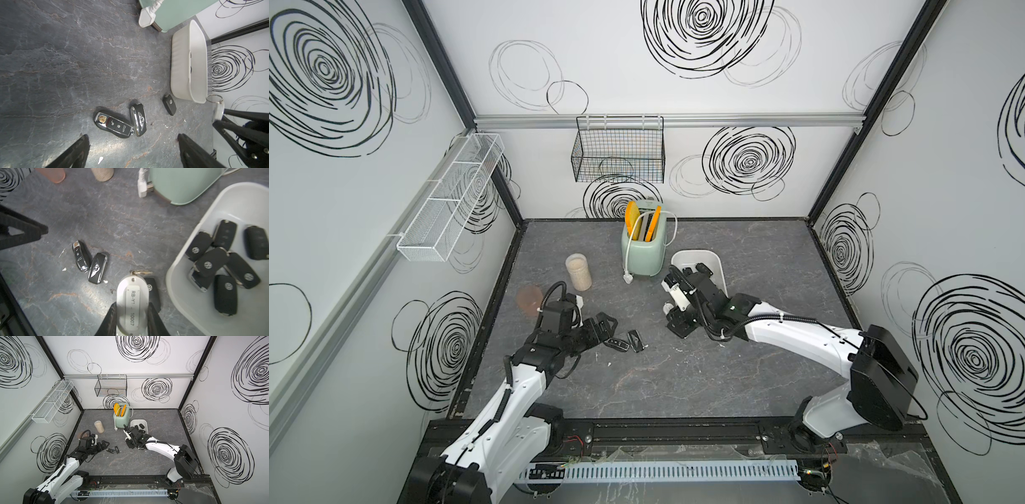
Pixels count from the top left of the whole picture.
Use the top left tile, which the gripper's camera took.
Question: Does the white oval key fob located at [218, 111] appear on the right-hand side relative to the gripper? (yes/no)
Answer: yes

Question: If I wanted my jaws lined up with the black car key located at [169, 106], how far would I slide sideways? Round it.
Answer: 11 cm to the right

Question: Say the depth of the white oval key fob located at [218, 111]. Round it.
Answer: 17 cm

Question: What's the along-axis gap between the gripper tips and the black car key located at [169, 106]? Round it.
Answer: 16 cm

